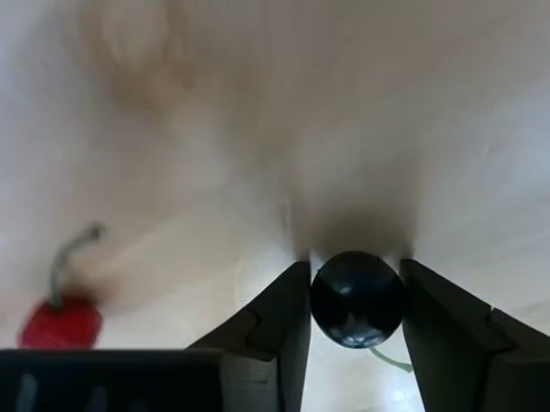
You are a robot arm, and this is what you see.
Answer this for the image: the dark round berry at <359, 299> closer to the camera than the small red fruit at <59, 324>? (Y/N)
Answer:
Y
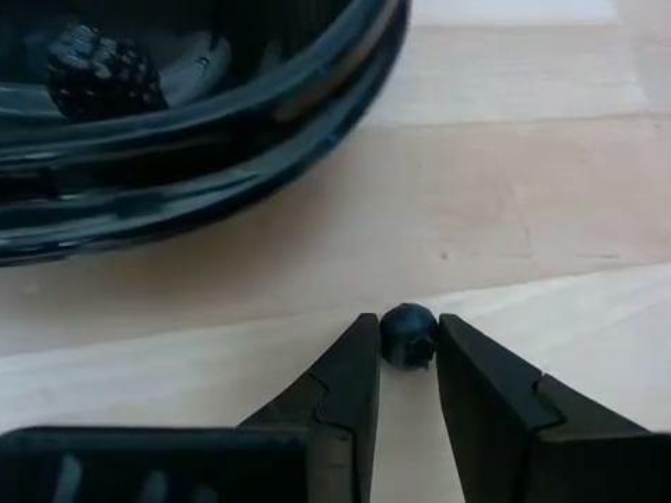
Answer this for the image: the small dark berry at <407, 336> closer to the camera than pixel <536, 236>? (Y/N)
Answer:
Y
